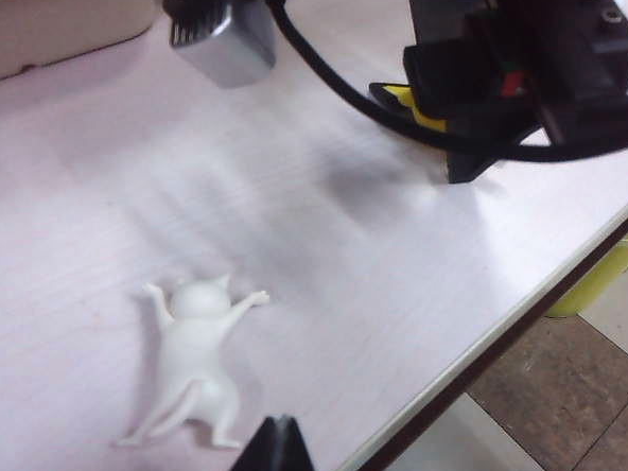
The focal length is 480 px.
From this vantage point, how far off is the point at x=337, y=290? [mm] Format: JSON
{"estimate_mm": 177}
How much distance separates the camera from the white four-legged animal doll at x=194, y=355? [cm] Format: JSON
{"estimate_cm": 14.8}
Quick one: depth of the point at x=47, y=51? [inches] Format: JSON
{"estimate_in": 10.1}
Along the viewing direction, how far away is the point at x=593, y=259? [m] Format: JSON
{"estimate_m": 0.196}
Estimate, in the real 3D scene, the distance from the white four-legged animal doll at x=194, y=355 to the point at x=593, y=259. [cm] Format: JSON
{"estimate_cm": 16.1}
